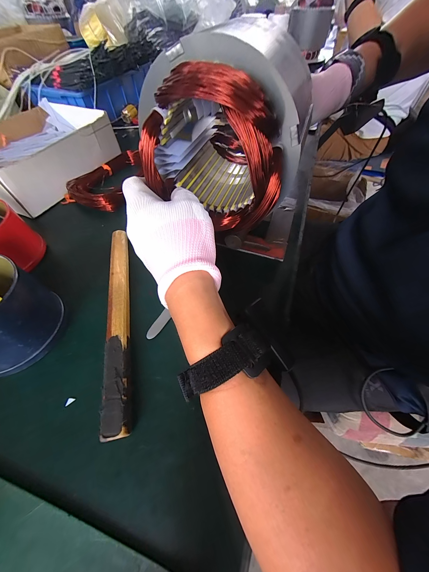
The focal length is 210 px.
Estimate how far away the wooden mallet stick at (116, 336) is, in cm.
23.9
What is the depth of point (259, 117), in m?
0.148
